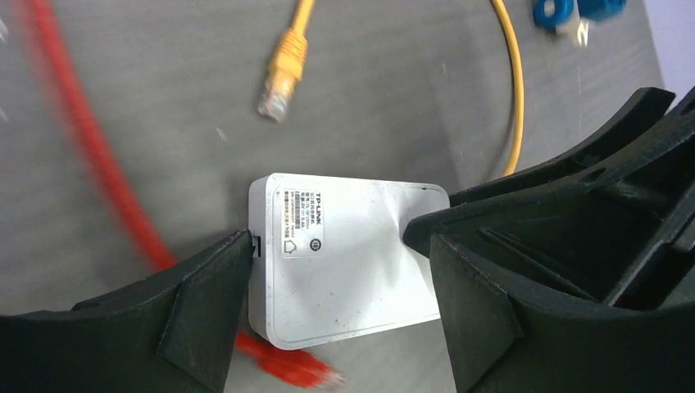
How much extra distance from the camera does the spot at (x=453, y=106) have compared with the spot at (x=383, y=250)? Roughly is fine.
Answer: 6 cm
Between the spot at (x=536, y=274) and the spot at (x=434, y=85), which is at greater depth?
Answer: The spot at (x=434, y=85)
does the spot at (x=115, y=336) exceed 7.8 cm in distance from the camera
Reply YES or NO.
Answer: NO
